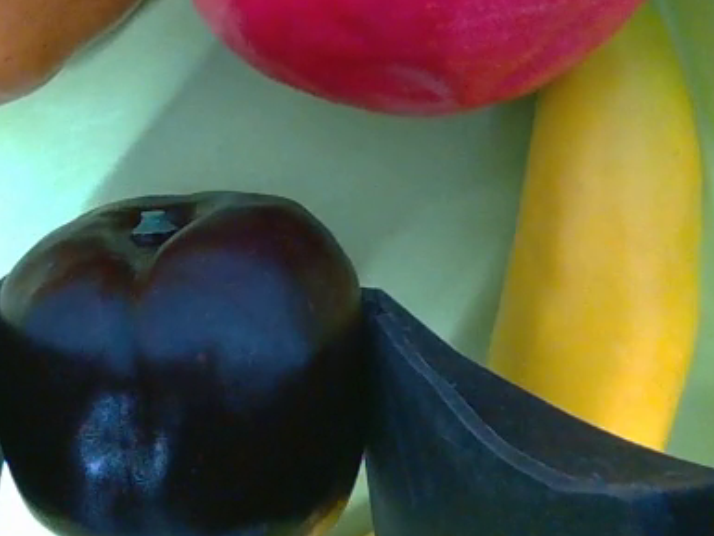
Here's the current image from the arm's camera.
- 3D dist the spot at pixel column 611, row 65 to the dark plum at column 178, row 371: 91 mm
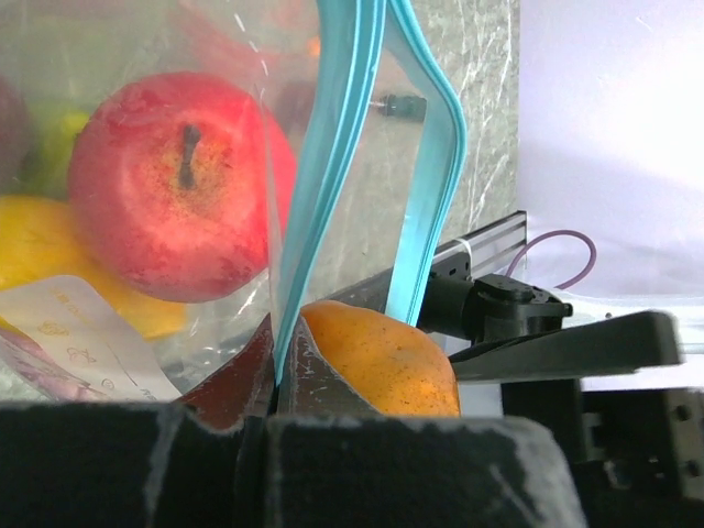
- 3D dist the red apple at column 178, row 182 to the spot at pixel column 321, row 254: 280 mm
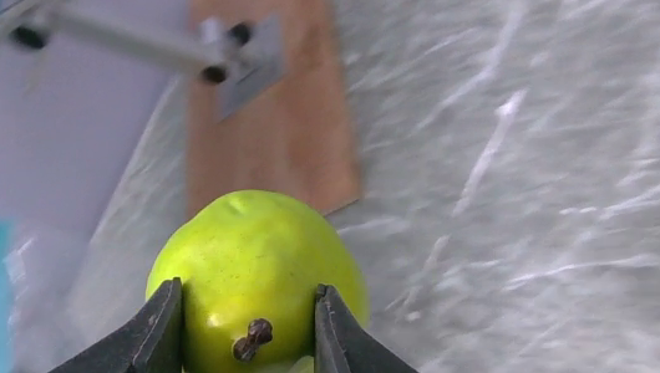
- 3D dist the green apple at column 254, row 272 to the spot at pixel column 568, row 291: 253 mm
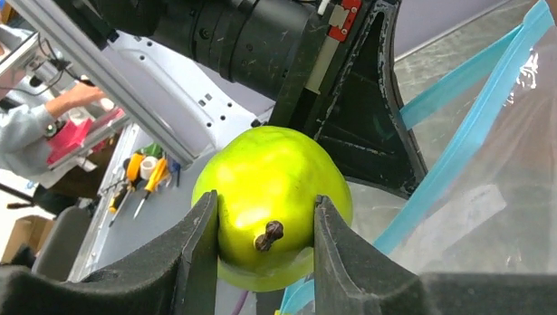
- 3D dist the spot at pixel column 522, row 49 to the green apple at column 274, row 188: 142 mm
